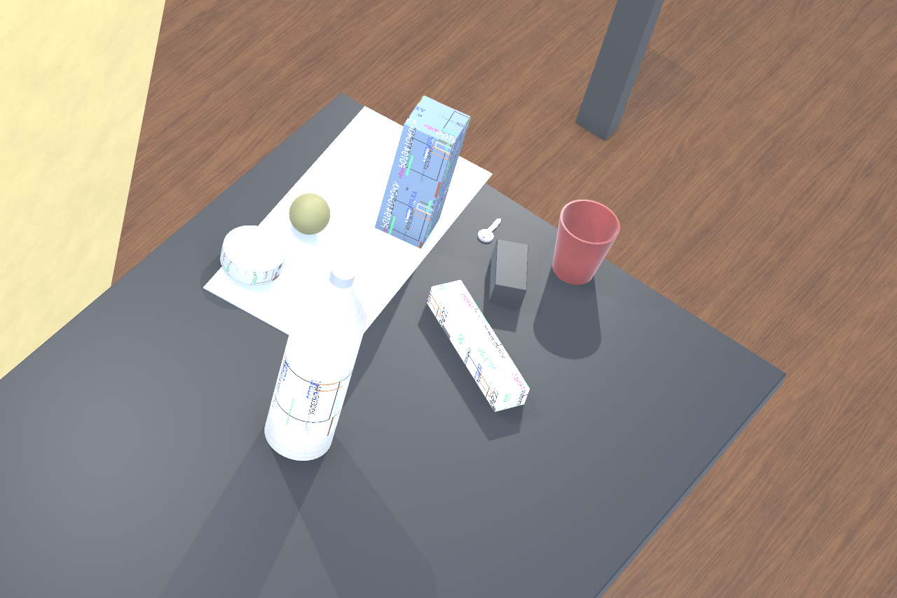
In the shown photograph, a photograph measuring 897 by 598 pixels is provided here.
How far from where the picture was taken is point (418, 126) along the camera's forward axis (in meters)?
3.72

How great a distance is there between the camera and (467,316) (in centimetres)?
373.9

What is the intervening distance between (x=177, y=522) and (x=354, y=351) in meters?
0.30

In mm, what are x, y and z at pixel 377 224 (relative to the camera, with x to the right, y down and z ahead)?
(-98, -103, 3854)

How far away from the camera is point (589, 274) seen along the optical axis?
385.8 centimetres

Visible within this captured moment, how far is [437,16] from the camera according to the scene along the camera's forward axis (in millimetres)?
5467

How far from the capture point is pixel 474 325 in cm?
373.1

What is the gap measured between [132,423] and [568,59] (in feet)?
6.98

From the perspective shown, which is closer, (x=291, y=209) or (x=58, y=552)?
(x=58, y=552)

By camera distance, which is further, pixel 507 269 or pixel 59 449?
pixel 507 269

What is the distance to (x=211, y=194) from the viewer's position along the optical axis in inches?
196.98

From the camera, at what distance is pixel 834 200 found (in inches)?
210.79

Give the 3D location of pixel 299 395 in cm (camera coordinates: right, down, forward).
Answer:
(-18.5, 12.1, 346.6)

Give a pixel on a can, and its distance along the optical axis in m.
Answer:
(252, 255), 3.726 m

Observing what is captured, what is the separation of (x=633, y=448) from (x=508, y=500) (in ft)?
0.68

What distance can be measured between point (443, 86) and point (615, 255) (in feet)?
1.64

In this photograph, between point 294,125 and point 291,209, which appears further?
point 294,125

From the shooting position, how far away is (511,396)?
144.50 inches

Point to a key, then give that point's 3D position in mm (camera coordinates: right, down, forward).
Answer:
(488, 233), at (55, -92, 3898)
